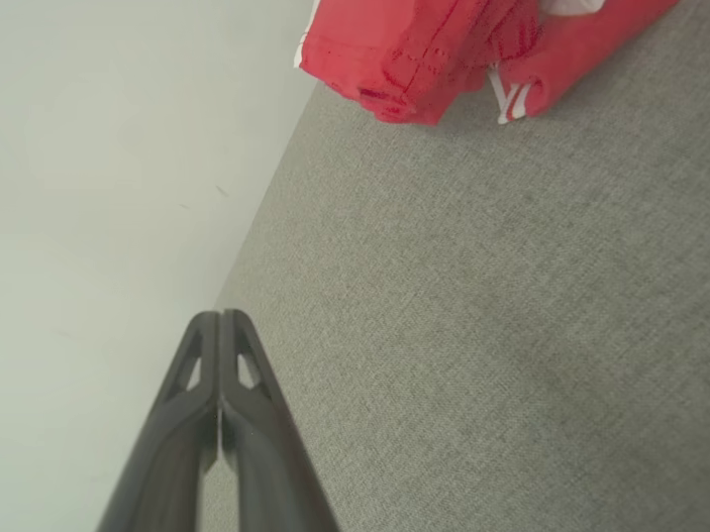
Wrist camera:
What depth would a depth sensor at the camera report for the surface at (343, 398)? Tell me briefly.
Maybe 10.2 in.
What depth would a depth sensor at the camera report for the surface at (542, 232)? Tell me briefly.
Looks like 7.8 in.
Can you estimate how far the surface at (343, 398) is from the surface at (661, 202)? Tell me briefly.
About 6.2 in.
